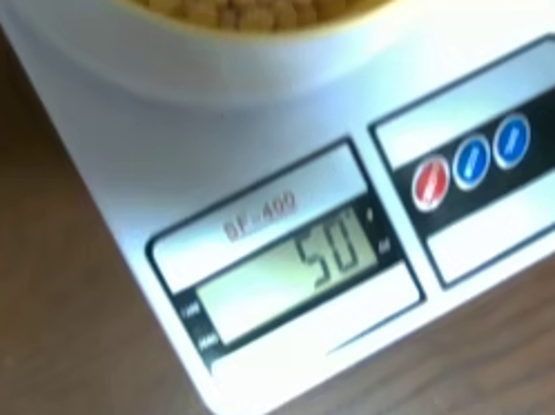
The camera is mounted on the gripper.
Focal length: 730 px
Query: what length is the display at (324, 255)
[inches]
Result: 2.0 in.
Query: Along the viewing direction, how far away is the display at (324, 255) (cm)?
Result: 21.2 cm.
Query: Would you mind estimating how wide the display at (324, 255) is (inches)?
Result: 0.7 in.
